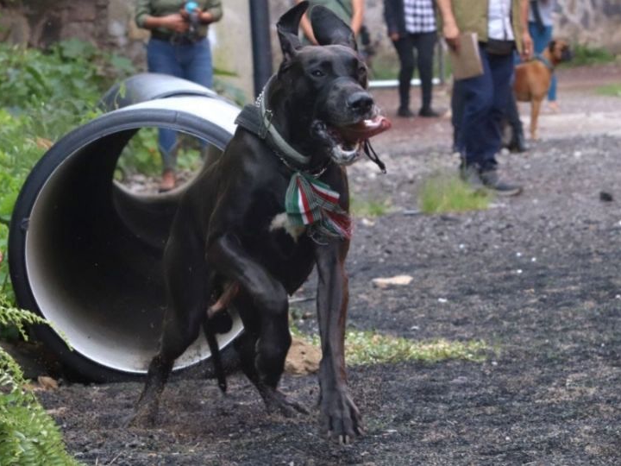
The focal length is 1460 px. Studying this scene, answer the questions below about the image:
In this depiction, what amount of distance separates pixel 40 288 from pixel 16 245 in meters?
0.24

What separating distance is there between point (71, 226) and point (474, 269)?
2.55 meters

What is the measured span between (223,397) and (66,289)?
1221 millimetres

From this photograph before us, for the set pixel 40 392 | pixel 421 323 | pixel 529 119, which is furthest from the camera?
pixel 529 119

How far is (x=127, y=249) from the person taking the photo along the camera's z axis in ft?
23.6

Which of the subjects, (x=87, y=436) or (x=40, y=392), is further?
(x=40, y=392)

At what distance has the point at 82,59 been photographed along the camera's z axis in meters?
12.6

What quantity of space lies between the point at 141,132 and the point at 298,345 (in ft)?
19.0

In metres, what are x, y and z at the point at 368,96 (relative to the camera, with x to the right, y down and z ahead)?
(0.19, -0.44, 4.65)

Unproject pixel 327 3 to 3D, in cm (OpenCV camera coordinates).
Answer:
(10, -140, 888)

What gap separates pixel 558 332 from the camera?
662 centimetres

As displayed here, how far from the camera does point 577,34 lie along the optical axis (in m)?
25.5

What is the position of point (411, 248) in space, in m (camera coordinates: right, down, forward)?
(0.65, 0.10, 9.37)

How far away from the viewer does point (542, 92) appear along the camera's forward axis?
1521 cm

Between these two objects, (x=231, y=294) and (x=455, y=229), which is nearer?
(x=231, y=294)

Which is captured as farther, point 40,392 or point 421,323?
point 421,323

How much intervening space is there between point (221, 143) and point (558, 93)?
1560cm

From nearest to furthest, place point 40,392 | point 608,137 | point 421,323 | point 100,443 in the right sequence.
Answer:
point 100,443 → point 40,392 → point 421,323 → point 608,137

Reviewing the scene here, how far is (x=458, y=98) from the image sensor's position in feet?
41.8

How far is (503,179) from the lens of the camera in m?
12.3

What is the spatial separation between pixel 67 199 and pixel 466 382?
233 cm

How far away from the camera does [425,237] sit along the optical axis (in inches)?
383

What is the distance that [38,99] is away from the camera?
11.0 m
